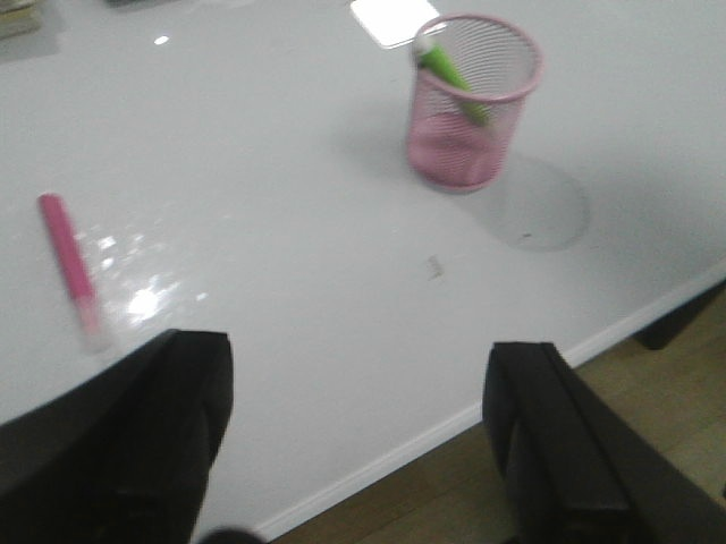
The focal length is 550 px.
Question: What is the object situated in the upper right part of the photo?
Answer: It is a pink mesh cup with a green pen-like item inside it.

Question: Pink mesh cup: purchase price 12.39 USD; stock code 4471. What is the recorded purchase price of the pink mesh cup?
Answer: The recorded purchase price of the pink mesh cup is 12.39 USD.

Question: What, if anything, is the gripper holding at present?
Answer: Nothing

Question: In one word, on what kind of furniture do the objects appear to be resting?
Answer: Table

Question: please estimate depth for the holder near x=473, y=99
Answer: 13.7 inches

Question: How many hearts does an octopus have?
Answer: Three hearts

